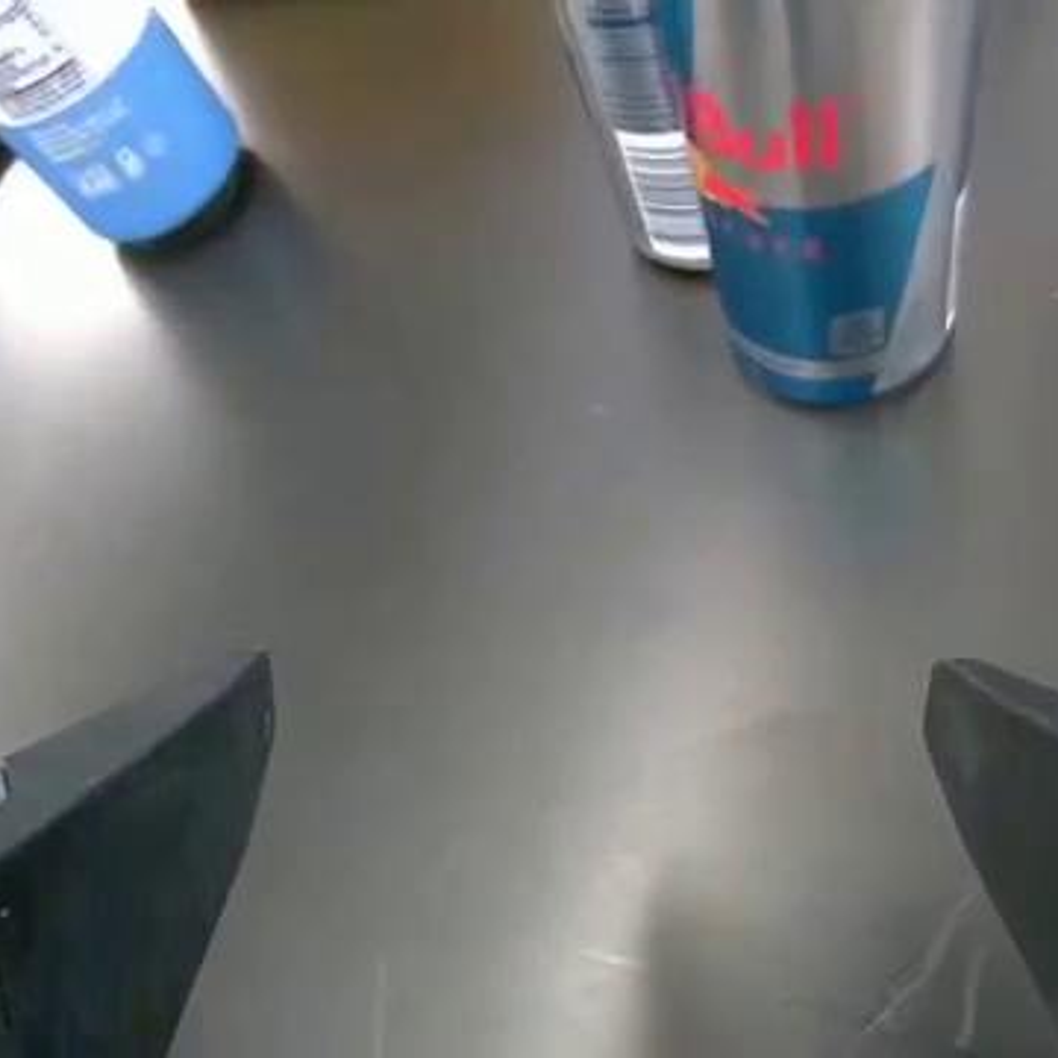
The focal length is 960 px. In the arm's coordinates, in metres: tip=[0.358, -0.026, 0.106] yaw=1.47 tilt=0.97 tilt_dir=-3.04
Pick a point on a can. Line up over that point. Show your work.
Can: at (833, 83)
Spot straight below the gripper: (711, 897)
Gap right in the picture ~ 0.042 m
Gap up in the picture ~ 0.097 m
Picture right, in the arm's axes = (cos(yaw), sin(yaw)) = (cos(1.47), sin(1.47)) = (0.101, 0.995)
Picture up, in the arm's axes = (-sin(yaw), cos(yaw)) = (-0.995, 0.101)
Move = gap right * picture right + gap up * picture up = 0.042 * (0.101, 0.995) + 0.097 * (-0.995, 0.101) = (-0.092, 0.052) m
New position = tip + move = (0.358, -0.026) + (-0.092, 0.052) = (0.266, 0.026) m
Distance to move = sqrt((-0.092)**2 + 0.052**2) = 0.106 m
Lined up to begin with (within 0.02 m)? 0.106 >= 0.02, so no
